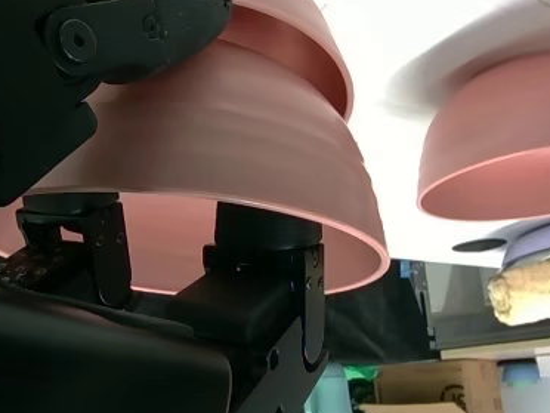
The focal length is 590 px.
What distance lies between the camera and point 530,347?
150.2 cm

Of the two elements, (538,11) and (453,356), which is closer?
(538,11)

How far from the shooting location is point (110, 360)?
74 mm

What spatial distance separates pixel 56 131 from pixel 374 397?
187.0cm

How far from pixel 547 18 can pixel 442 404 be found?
1.571 meters

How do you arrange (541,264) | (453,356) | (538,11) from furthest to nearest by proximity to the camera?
(453,356)
(541,264)
(538,11)

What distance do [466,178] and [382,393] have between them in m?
1.616

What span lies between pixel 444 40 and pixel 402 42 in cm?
1.8

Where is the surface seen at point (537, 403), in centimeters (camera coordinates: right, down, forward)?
(75.7, 56.9, 172.0)

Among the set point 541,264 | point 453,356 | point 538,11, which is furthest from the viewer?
point 453,356

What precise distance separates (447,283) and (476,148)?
158.4 cm

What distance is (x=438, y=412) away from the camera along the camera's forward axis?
166.4 cm

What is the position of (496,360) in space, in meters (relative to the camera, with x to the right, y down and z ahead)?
(0.642, 0.449, 1.731)

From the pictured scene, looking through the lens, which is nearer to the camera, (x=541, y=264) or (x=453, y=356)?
(x=541, y=264)

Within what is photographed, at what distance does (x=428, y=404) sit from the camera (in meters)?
1.669

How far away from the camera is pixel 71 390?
0.227ft

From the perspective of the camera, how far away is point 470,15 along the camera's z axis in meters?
0.241

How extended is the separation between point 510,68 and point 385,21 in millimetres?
61

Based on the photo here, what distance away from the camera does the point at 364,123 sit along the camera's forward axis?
0.335 meters

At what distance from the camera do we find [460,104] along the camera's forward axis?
264mm

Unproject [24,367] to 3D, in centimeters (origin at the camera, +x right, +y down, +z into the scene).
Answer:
(-2.9, 1.8, 6.5)

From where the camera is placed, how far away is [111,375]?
0.074m
